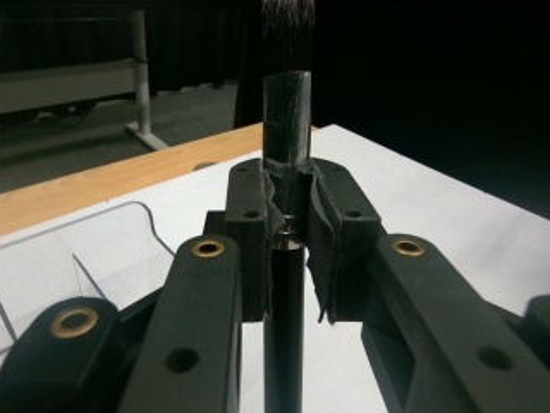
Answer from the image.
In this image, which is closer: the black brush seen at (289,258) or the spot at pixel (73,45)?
It looks like the black brush seen at (289,258) is nearer.
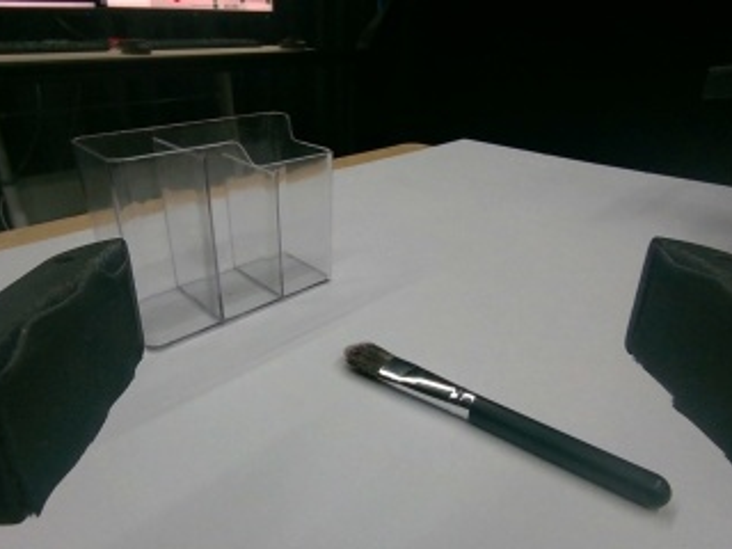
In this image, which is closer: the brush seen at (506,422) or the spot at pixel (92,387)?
It looks like the spot at pixel (92,387) is nearer.
